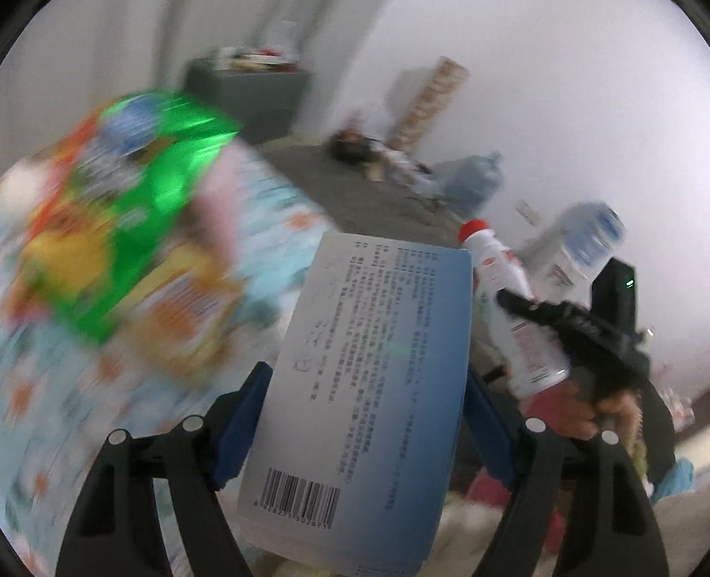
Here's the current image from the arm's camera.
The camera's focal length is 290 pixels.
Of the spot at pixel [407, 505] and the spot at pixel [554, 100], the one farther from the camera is the spot at pixel [554, 100].
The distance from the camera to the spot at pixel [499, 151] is 57 inches.
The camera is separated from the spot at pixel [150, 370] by 7 inches.
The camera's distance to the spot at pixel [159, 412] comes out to 6 inches.
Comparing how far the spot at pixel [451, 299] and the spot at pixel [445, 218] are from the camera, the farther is the spot at pixel [445, 218].
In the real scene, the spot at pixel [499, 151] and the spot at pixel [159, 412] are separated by 74 inches, point to point.
